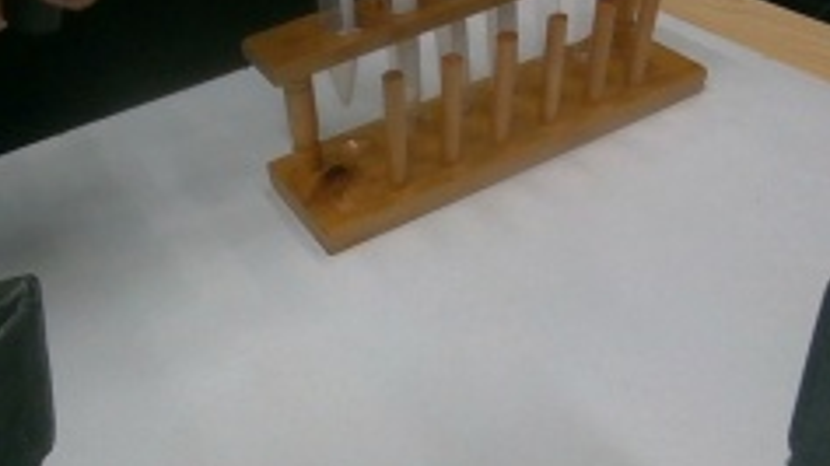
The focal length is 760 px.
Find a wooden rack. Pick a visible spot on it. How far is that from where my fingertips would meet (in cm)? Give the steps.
Where the fingertips would meet: at (402, 306), depth ~ 11.2 cm
Wooden rack: at (365, 180), depth ~ 37.4 cm
Ahead = object depth - fingertip depth = 37.4 - 11.2 = 26.2 cm
Right of the fingertips ~ 0.3 cm
Down from the fingertips ~ -4.6 cm
Distance = sqrt(ahead**2 + right**2 + down**2) = sqrt(26.2**2 + 0.3**2 + (-4.6)**2) = 26.6 cm
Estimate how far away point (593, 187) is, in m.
0.37
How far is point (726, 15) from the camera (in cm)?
52.5
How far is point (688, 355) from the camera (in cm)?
29.6
